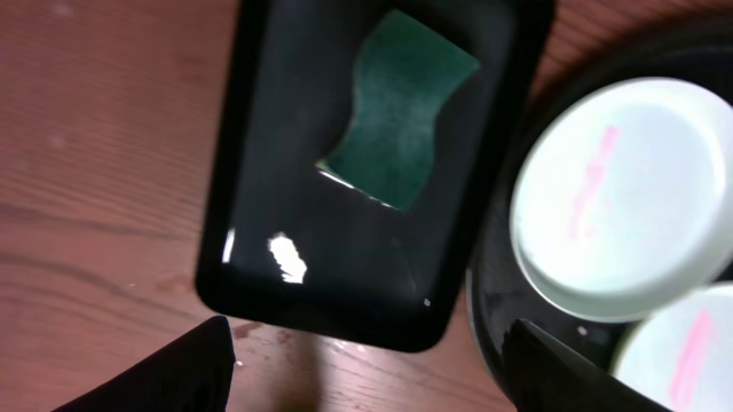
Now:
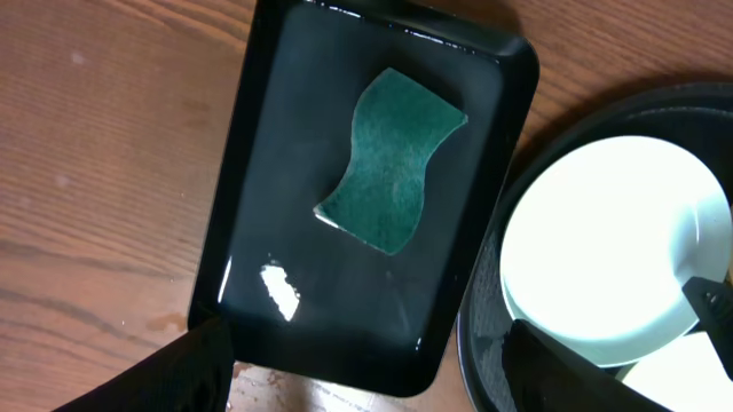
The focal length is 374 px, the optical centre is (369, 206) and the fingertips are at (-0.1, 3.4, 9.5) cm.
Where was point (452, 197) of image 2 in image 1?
[462, 150]
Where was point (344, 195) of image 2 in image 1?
[349, 149]
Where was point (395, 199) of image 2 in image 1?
[403, 153]
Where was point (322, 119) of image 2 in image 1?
[323, 70]
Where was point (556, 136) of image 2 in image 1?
[572, 81]
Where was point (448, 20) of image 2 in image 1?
out of view
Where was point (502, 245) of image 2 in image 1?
[513, 199]
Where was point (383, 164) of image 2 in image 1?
[389, 116]
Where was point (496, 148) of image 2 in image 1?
[507, 96]
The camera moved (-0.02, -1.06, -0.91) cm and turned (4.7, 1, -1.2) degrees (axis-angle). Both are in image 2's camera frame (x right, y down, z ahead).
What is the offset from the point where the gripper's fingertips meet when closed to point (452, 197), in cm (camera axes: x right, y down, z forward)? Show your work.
Same point in image 1: (462, 150)
Lens distortion: small
Without the rotation = (462, 150) rotated by (-4.7, -1, 1.2) degrees = (455, 183)
Shift in y = 183 - 197 = -14 px
Pixels from centre = 183 - 206 = -23 px
Depth = (focal length · move down - pixels from centre · move ahead) / shift = (374 · (-1.06) - (-23) · (-0.91)) / (-14) = (-396.44 - 20.93) / (-14) = -417.37 / (-14) = 29.8 cm
Right of the camera = (x - centre x) · depth / focal length = (452 - 369) · 29.8 / 374 = 6.6 cm
Down from the camera = (y - centre y) · depth / focal length = (197 - 206) · 29.8 / 374 = -0.7 cm
Offset = (right, down, depth) - fingertips = (6.6, -0.7, 29.8) - (-0.1, 3.4, 9.5) = (6.7, -4.1, 20.3) cm
Is that point where the fingertips would close? no
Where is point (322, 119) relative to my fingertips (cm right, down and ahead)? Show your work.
Same point in image 1: (323, 70)
Lens distortion: small, but there's too little parallax to triangulate reliably
Depth by eye ≈ 27.8 cm
Right of the camera = (x - centre x) · depth / focal length = (322 - 369) · 27.8 / 374 = -3.5 cm
Down from the camera = (y - centre y) · depth / focal length = (119 - 206) · 27.8 / 374 = -6.5 cm
Offset = (right, down, depth) - fingertips = (-3.5, -6.5, 27.8) - (-0.1, 3.4, 9.5) = (-3.4, -9.9, 18.3) cm
Is that point where the fingertips would close? no
